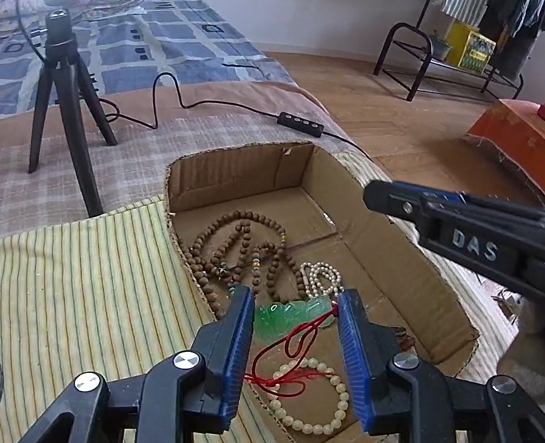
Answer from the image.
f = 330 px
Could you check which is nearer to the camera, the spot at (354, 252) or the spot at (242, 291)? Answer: Going with the spot at (242, 291).
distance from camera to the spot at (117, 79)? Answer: Looks like 524 mm.
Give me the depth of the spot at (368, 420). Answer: Estimated at 66 mm.
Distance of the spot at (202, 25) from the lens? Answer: It's roughly 866 mm from the lens.
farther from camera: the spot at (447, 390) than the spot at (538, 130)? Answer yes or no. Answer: no
